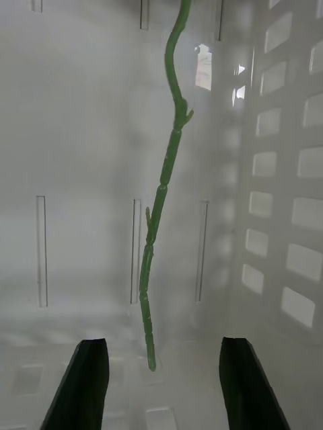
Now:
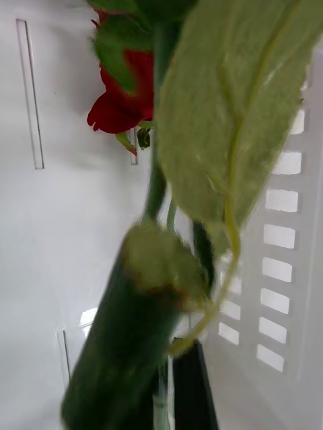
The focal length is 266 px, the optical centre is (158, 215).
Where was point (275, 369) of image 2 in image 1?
[303, 326]
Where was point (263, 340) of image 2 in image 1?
[292, 282]
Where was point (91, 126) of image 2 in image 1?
out of view
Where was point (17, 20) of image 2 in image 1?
out of view
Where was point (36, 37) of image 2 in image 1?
out of view
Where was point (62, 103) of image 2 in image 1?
out of view
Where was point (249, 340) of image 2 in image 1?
[275, 283]
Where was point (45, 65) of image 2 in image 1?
out of view
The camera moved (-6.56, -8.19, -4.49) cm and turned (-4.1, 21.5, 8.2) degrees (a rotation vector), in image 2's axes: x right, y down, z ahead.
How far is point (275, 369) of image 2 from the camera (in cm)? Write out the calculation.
Match in image 1: (303, 326)
Lens distortion: small
Corrected for the turn = (303, 326) rotated by (4.1, -21.5, -8.2) degrees = (200, 280)
Shift in y = 280 − 369 = -89 px
Pixels from centre = 280 − 215 = 65 px
Depth = (focal length × move down − pixels from centre × move ahead) / shift = (266 × (-8.19) − 65 × (-4.49)) / (-89) = (-2178.54 − (-291.85)) / (-89) = -1886.69 / (-89) = 21.2 cm
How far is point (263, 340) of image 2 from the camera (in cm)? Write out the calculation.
Match in image 1: (292, 282)
Lens distortion: small
Corrected for the turn = (292, 282) rotated by (4.1, -21.5, -8.2) degrees = (187, 245)
Shift in y = 245 − 340 = -95 px
Pixels from centre = 245 − 215 = 30 px
Depth = (focal length × move down − pixels from centre × move ahead) / shift = (266 × (-8.19) − 30 × (-4.49)) / (-95) = (-2178.54 − (-134.7)) / (-95) = -2043.84 / (-95) = 21.5 cm
